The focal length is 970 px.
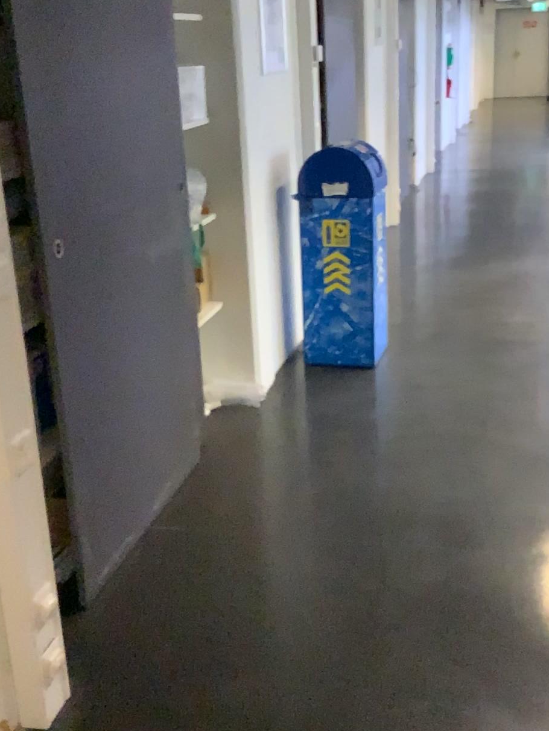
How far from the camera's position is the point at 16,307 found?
219 centimetres

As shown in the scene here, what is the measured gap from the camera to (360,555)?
3.05m

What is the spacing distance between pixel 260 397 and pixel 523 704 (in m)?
2.34

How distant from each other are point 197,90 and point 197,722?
2.53 metres

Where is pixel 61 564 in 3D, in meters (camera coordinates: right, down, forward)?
(-0.60, 0.56, 2.79)

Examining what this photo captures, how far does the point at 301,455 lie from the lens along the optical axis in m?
3.81

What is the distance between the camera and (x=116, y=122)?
9.57 feet

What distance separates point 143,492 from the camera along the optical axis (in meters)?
3.23

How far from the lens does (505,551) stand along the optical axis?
3018mm

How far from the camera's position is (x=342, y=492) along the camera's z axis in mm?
3488

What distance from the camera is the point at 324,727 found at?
231 cm

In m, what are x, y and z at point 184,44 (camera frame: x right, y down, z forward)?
(-0.36, -1.26, 3.81)

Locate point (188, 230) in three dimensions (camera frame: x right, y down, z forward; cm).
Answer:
(-34, -53, 380)

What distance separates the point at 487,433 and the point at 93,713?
6.80ft

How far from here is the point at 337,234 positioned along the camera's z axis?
4581 millimetres

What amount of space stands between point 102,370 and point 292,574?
33.1 inches

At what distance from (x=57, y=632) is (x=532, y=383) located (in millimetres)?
2701
